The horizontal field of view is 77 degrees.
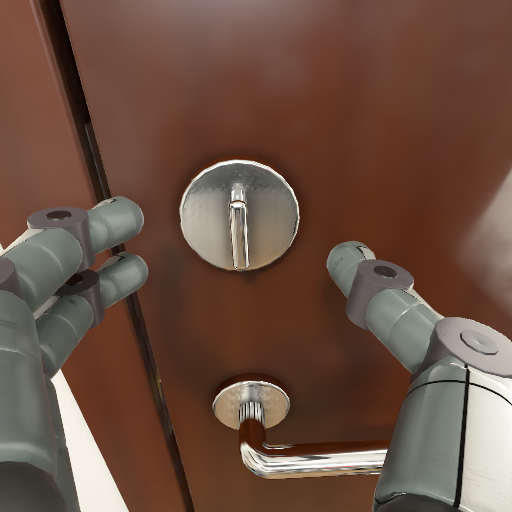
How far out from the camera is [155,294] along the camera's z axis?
0.613ft

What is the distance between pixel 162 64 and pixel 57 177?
7.1 centimetres

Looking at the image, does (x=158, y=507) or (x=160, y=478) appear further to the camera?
(x=158, y=507)

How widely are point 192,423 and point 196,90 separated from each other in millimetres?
230

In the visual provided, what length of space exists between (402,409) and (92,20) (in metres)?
0.164

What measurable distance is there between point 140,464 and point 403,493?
27.9 cm

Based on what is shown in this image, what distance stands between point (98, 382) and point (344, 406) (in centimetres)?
17.8

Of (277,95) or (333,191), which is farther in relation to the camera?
(333,191)

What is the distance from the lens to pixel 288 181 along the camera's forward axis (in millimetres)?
154

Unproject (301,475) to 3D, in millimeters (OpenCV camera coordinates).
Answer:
(27, 129, 189)

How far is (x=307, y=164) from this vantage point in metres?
0.153

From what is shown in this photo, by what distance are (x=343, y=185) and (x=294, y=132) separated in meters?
0.036

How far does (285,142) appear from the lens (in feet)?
0.484

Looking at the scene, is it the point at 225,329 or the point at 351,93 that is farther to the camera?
the point at 225,329

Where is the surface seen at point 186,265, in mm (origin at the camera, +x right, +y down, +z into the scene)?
(-39, 5, 178)

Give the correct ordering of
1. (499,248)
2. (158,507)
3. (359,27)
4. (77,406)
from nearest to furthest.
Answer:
(359,27) → (499,248) → (77,406) → (158,507)

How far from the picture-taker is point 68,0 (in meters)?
0.120

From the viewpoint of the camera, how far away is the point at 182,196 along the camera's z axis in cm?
15.1

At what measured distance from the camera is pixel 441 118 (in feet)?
0.475

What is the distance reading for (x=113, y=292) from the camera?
11.4cm

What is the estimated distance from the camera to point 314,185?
0.158 metres

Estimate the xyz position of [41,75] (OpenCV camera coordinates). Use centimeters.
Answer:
(-8.6, -7.2, 12.9)

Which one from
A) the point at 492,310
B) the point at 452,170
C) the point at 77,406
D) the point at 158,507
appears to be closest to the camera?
the point at 452,170
